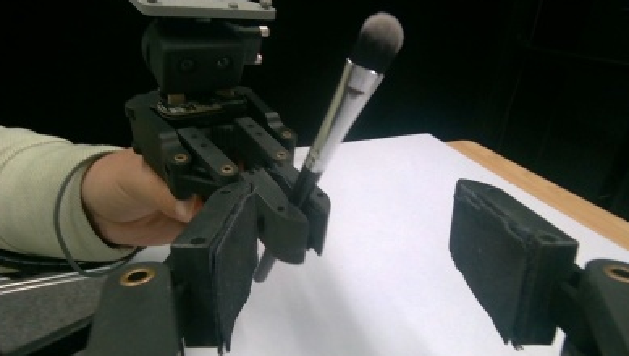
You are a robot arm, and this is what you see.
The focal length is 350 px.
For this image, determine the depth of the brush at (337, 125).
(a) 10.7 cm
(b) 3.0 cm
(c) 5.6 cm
a
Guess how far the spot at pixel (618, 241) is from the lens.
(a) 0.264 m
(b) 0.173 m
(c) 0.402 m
c
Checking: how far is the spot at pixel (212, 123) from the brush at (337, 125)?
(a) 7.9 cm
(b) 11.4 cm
b
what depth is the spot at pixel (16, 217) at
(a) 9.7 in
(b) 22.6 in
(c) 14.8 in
a
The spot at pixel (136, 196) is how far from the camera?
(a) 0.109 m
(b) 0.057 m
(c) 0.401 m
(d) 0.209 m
d
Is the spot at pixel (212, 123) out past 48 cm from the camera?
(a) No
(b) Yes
a
